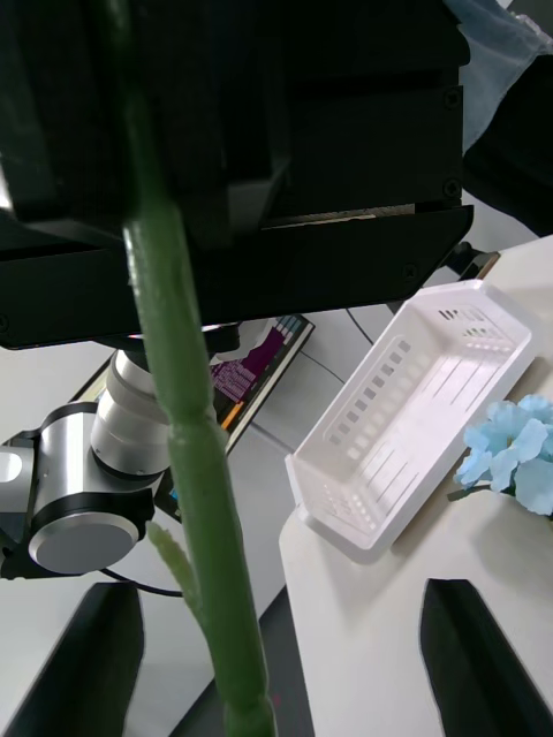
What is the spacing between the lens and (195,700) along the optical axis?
8.516ft

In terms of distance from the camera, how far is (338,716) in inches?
18.46

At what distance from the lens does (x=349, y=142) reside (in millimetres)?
117

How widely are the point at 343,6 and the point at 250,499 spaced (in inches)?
97.64

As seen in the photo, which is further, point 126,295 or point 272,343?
point 272,343

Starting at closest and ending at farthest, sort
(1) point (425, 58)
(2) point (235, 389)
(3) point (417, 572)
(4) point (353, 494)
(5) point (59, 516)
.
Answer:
(1) point (425, 58) < (5) point (59, 516) < (3) point (417, 572) < (4) point (353, 494) < (2) point (235, 389)

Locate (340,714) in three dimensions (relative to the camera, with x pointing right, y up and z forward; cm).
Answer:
(7.3, -36.2, 47.0)

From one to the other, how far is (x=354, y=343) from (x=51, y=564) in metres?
2.141

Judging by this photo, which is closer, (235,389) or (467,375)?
(467,375)

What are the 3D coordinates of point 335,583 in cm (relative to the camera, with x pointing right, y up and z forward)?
(9.2, -30.1, 63.6)

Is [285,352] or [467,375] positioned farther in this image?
[285,352]

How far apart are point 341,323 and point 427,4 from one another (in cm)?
227.2

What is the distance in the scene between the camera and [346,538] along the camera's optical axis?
21.46 inches

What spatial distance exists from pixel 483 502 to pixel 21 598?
2657 millimetres

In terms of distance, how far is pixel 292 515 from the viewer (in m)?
0.960

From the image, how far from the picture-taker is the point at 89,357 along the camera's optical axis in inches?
88.78

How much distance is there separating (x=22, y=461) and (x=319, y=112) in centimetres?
34.5

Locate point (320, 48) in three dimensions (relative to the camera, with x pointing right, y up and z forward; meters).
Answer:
(0.012, 0.078, 0.108)

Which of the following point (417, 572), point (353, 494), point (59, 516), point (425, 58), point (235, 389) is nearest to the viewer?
point (425, 58)

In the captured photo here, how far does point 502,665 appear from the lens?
0.085m

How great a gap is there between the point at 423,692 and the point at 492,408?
10.21 inches

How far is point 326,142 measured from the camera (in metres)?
0.117

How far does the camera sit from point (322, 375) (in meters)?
2.378
